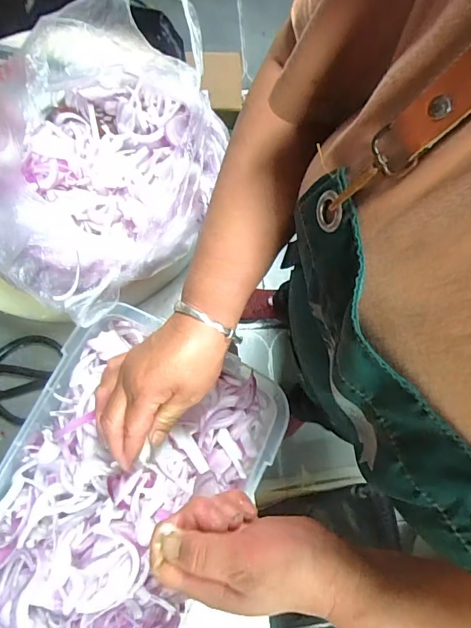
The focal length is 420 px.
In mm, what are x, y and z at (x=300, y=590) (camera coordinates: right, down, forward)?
(39, 169, 268)

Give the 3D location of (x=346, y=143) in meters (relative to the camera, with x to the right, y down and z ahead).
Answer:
(0.060, -0.093, 0.229)

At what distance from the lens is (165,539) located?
0.291m

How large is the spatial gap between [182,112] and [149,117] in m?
0.042

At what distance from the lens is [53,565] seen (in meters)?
0.386

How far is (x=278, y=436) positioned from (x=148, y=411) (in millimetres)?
165

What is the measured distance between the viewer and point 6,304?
52.8cm

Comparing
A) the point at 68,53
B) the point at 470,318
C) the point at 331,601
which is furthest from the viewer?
the point at 68,53

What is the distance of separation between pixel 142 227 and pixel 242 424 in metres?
0.258

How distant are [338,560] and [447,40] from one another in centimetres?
28.5

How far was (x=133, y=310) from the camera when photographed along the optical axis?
0.456 meters

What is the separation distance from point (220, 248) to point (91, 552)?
0.303 metres

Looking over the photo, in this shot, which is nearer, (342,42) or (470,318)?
(470,318)

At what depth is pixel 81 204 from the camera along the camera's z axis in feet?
1.672

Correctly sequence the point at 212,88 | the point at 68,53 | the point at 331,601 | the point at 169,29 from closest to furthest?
1. the point at 331,601
2. the point at 68,53
3. the point at 169,29
4. the point at 212,88

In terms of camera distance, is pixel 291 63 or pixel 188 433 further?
pixel 188 433

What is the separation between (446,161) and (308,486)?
1088mm

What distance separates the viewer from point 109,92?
20.20 inches

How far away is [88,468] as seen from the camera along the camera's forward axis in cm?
41.9

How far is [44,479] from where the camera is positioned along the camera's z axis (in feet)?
1.467

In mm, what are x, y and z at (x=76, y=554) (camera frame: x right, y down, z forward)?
(-147, 221, 393)

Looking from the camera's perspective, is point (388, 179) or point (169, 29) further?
point (169, 29)

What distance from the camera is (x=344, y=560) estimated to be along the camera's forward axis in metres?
0.276
